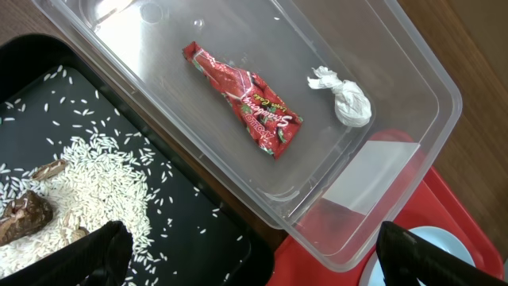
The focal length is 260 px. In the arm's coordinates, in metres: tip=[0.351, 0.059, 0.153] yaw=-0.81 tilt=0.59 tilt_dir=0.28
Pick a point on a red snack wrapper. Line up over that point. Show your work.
Red snack wrapper: pixel (272, 122)
Where the gripper would land: (203, 188)
Gap right in the picture ~ 0.066 m
Gap up in the picture ~ 0.066 m
Picture right, in the arm's axes = (cos(yaw), sin(yaw)) = (cos(-0.81), sin(-0.81)) = (0.689, -0.724)
Picture up, in the arm's axes = (-sin(yaw), cos(yaw)) = (0.724, 0.689)
Move = gap right * picture right + gap up * picture up = 0.066 * (0.689, -0.724) + 0.066 * (0.724, 0.689) = (0.093, -0.002) m
Target = tip + move = (0.351, 0.059) + (0.093, -0.002) = (0.444, 0.057) m
Length of the move = sqrt(0.093**2 + (-0.002)**2) = 0.093 m
Lined up before moving (within 0.02 m)? 0.093 >= 0.02, so no
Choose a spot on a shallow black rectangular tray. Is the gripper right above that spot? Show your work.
Shallow black rectangular tray: pixel (214, 257)
Where the gripper would land: (203, 188)
Gap right in the picture ~ 0.012 m
Gap up in the picture ~ -0.066 m
Picture right, in the arm's axes = (cos(yaw), sin(yaw)) = (cos(-0.81), sin(-0.81)) = (0.689, -0.724)
Picture up, in the arm's axes = (-sin(yaw), cos(yaw)) = (0.724, 0.689)
Move = gap right * picture right + gap up * picture up = 0.012 * (0.689, -0.724) + (-0.066) * (0.724, 0.689) = (-0.040, -0.054) m
Target = tip + move = (0.351, 0.059) + (-0.040, -0.054) = (0.311, 0.005) m
Length of the move = sqrt((-0.040)**2 + (-0.054)**2) = 0.067 m
Lined up (within 0.02 m)? 0.067 >= 0.02, so no
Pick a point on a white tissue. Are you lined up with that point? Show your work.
White tissue: pixel (353, 112)
Where the gripper would land: (203, 188)
Gap right in the picture ~ 0.149 m
Gap up in the picture ~ 0.079 m
Picture right, in the arm's axes = (cos(yaw), sin(yaw)) = (cos(-0.81), sin(-0.81)) = (0.689, -0.724)
Picture up, in the arm's axes = (-sin(yaw), cos(yaw)) = (0.724, 0.689)
Move = gap right * picture right + gap up * picture up = 0.149 * (0.689, -0.724) + 0.079 * (0.724, 0.689) = (0.160, -0.053) m
Target = tip + move = (0.351, 0.059) + (0.160, -0.053) = (0.511, 0.006) m
Length of the move = sqrt(0.160**2 + (-0.053)**2) = 0.169 m
Lined up (within 0.02 m)? 0.169 >= 0.02, so no
